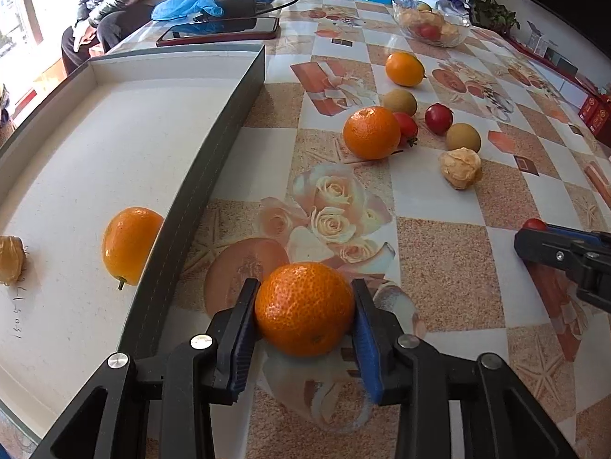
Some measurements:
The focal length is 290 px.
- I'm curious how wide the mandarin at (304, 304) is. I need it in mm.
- 36mm
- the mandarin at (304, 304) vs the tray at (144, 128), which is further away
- the tray
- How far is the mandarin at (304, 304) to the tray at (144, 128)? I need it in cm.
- 19cm
